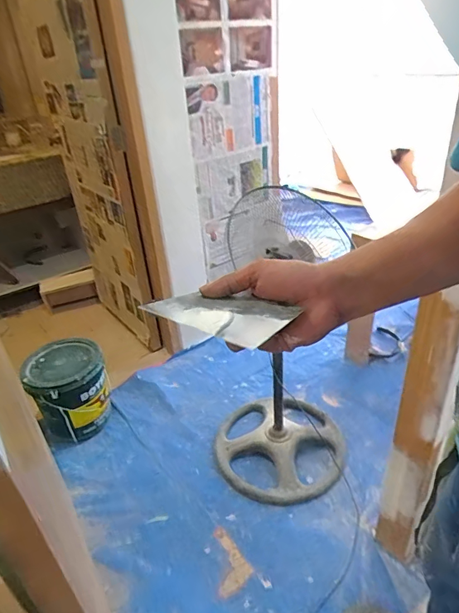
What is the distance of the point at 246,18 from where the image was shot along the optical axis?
1.82 metres

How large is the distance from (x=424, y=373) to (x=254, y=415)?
0.96m

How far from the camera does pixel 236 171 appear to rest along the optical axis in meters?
2.06

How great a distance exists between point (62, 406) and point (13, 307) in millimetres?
1350

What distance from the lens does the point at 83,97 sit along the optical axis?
1602 millimetres

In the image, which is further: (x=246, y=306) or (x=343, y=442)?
(x=343, y=442)

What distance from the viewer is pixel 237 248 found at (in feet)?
7.35

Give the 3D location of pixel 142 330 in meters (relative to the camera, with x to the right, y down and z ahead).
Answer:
(-0.453, 0.127, 2.196)

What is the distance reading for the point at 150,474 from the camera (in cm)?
153.6

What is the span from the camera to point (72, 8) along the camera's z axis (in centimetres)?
148.9

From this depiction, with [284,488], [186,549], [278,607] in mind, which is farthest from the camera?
[284,488]

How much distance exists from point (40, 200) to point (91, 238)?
17.07 inches

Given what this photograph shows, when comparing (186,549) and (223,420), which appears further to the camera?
(223,420)

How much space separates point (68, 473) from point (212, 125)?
153.8cm

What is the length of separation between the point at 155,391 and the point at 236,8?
5.434 feet

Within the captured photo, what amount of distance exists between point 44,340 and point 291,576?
6.010 ft

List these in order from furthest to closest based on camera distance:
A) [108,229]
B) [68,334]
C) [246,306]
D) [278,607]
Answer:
1. [68,334]
2. [108,229]
3. [278,607]
4. [246,306]

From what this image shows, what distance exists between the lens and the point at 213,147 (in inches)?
75.62

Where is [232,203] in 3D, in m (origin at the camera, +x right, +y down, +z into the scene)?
(0.014, -0.508, 2.100)

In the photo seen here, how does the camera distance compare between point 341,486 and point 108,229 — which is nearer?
point 341,486

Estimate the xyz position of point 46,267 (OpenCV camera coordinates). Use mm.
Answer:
(-1187, -250, 2729)

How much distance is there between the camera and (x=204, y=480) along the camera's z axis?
150.4 centimetres

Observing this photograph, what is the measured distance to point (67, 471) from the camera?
153.4 cm
